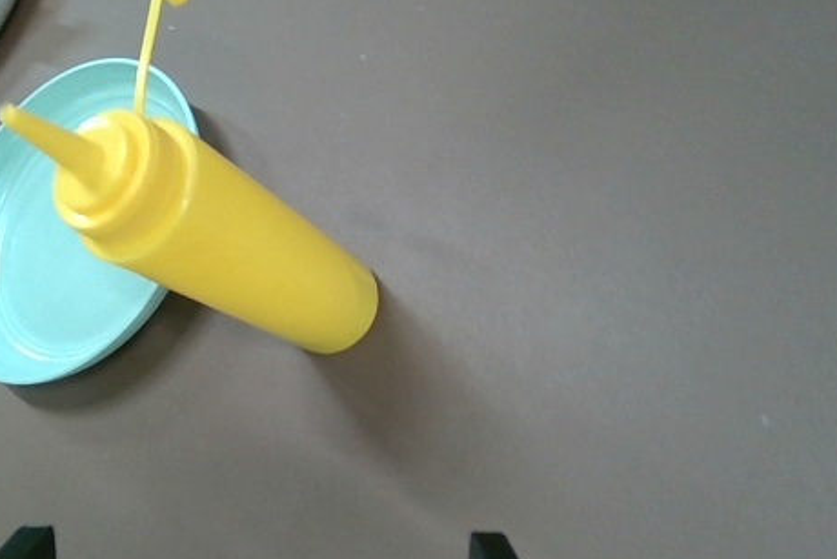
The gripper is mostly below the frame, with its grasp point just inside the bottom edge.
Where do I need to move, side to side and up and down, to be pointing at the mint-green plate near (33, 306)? Left: 0.152 meters, then up: 0.022 meters
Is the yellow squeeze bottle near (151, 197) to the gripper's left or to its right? Left
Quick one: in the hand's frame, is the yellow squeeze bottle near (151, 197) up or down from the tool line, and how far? Up: 0.081 meters
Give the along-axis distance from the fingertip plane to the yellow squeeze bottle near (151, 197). 0.040 meters
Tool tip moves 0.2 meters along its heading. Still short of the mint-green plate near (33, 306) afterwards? Yes
